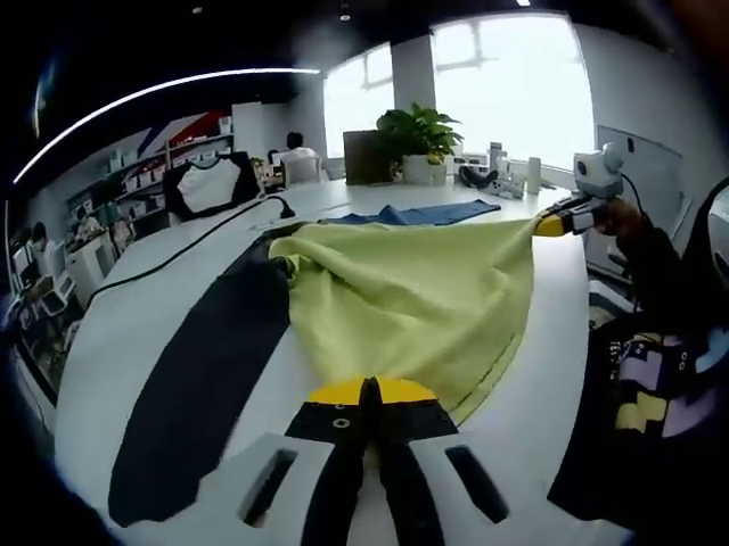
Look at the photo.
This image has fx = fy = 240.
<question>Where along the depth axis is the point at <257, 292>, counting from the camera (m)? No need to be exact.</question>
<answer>about 0.24 meters</answer>
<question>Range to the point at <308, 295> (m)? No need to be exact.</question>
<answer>about 0.21 meters</answer>
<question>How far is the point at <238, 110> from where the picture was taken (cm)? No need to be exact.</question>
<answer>about 362 centimeters</answer>
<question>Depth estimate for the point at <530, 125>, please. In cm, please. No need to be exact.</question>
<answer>about 163 centimeters</answer>
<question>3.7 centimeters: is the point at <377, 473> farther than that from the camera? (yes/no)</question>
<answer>yes</answer>
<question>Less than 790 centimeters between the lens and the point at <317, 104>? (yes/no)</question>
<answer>yes</answer>
